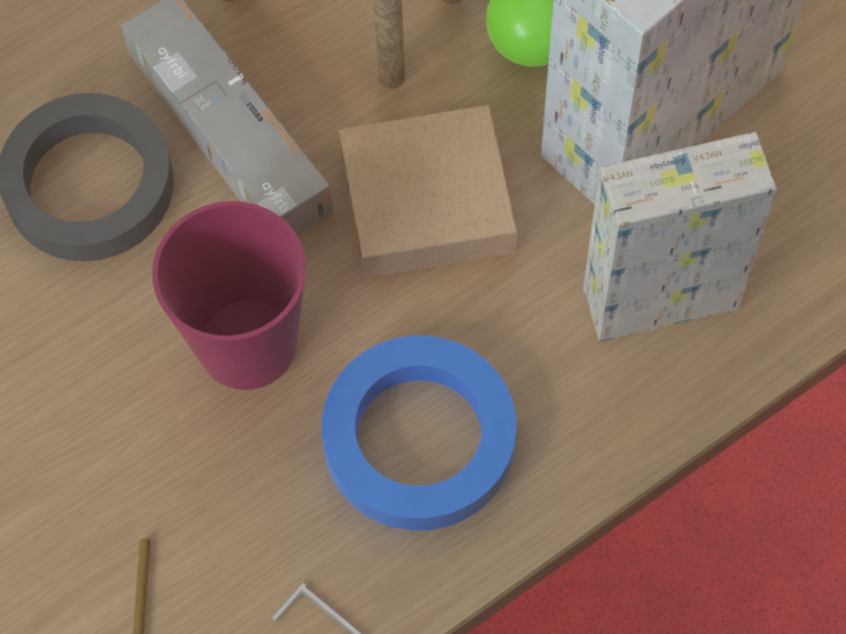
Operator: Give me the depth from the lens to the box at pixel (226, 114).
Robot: Its depth is about 1.26 m.
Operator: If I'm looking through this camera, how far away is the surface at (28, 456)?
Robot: That's 1.21 m.
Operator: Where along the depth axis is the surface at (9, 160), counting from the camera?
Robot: That's 1.26 m.
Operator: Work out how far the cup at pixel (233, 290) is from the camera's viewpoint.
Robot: Roughly 1.23 m from the viewpoint.
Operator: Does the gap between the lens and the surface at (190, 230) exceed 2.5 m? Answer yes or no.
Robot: No
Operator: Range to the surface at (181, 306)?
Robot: Approximately 1.19 m.
